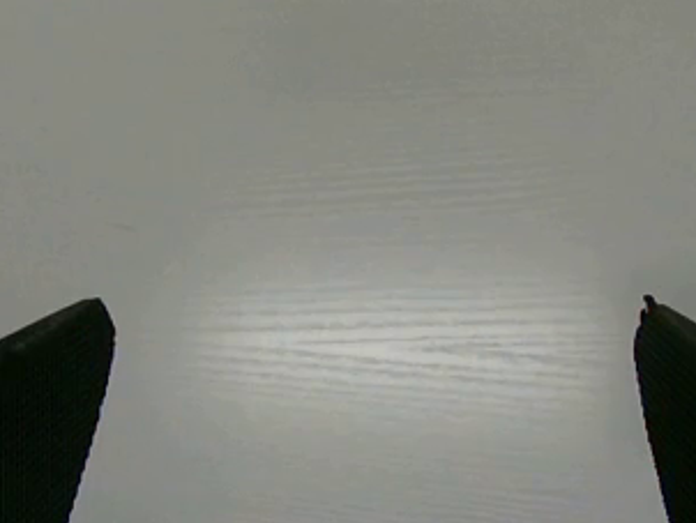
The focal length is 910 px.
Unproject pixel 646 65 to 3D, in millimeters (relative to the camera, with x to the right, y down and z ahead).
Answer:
(128, -84, 376)

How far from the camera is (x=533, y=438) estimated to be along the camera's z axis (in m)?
0.388

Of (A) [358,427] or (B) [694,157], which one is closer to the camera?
(B) [694,157]

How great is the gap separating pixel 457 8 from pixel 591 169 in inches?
3.91

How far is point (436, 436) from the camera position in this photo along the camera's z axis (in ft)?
1.331

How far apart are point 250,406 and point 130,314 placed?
8.4cm

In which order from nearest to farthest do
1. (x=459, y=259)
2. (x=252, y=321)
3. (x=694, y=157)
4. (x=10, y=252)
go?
1. (x=694, y=157)
2. (x=459, y=259)
3. (x=252, y=321)
4. (x=10, y=252)

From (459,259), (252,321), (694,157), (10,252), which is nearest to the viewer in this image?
(694,157)

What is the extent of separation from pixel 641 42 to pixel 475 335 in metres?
0.146

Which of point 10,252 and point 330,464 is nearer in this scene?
point 330,464

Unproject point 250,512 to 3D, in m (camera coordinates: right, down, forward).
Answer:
(-0.046, 0.119, 0.442)

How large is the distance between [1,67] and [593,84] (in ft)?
1.102

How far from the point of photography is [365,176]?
0.426 m

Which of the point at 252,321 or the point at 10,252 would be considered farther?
the point at 10,252

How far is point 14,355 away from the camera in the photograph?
12.2 centimetres

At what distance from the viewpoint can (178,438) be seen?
0.461 metres

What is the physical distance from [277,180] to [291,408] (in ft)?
0.360

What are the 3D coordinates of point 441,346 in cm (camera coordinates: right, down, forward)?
(4.2, 3.8, 40.7)

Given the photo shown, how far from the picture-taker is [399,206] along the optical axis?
0.419 m

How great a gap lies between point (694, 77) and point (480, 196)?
10.5 cm

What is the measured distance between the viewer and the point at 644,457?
370mm

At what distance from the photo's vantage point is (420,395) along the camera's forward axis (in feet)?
1.344

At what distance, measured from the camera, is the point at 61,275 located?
1.628 feet
